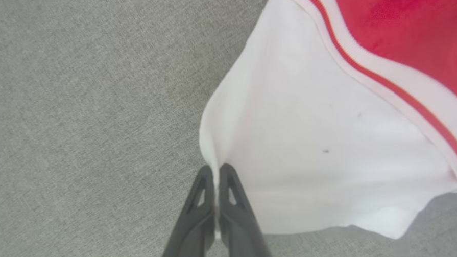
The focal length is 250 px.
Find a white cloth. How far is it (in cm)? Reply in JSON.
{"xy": [322, 140], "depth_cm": 14.3}
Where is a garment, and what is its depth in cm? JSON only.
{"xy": [365, 99], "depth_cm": 14.0}
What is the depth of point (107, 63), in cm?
15.9
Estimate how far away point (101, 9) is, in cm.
15.8
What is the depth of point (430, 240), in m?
0.156
